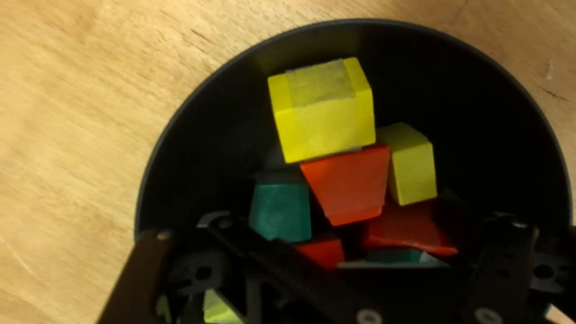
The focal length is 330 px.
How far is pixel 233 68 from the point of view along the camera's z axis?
116mm

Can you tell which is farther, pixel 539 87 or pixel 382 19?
pixel 539 87

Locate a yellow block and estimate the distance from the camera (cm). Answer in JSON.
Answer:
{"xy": [329, 126], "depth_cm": 13.1}

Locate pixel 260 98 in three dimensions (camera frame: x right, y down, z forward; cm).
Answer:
(-1.3, -3.0, 15.0)

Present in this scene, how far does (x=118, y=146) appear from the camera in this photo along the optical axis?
18.5 centimetres

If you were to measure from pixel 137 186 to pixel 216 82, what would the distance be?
0.104 meters

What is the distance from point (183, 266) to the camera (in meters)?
0.108

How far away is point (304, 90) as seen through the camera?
0.129 m

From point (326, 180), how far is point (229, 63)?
6.4cm

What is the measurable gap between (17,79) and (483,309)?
228mm

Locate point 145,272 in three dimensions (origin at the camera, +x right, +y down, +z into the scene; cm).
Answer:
(-3.9, 2.9, 8.9)

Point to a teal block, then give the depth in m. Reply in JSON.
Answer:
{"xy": [281, 211], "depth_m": 0.160}

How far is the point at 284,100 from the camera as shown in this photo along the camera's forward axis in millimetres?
128

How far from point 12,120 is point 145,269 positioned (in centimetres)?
15.4

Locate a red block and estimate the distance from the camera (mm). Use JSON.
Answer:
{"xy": [349, 187], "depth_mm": 147}

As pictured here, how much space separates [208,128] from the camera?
0.140 metres

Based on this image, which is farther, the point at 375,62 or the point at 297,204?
the point at 297,204

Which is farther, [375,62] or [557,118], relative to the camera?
[557,118]

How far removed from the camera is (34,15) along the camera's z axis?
0.171 m

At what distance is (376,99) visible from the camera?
166 millimetres

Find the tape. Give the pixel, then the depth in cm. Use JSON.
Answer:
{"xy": [320, 83], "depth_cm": 13.0}
